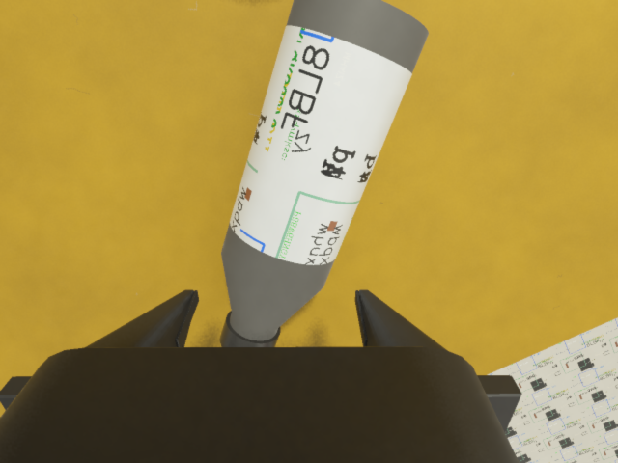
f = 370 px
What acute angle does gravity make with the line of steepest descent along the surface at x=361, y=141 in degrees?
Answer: 59°
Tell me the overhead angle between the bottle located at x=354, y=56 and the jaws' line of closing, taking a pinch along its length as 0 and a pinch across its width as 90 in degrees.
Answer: 71°
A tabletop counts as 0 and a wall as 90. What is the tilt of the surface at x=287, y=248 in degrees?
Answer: 1°
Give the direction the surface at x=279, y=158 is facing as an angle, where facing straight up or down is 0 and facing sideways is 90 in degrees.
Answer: 31°
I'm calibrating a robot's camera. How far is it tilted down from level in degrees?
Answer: 68°
